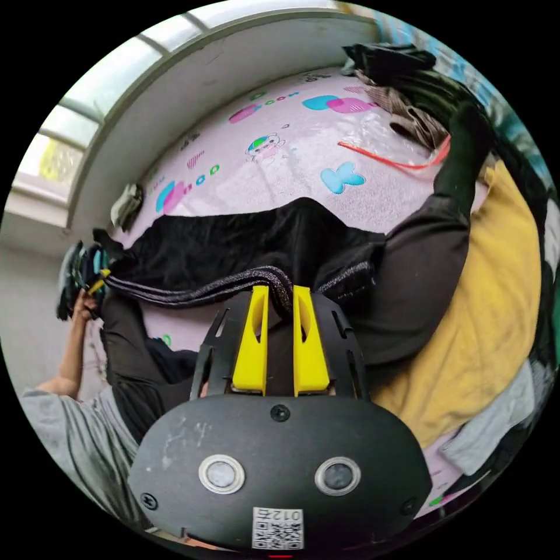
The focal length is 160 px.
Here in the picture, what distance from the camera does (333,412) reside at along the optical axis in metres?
0.044

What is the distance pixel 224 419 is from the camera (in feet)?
0.134
